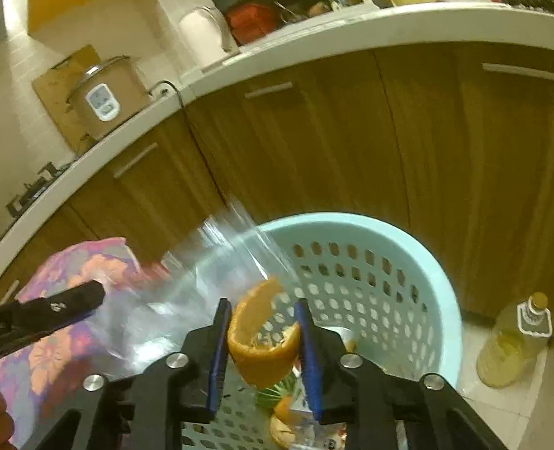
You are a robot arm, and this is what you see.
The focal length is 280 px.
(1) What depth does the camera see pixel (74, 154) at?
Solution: 92.2 centimeters or so.
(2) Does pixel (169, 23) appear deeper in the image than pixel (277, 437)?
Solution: yes
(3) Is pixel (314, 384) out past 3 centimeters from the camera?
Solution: yes
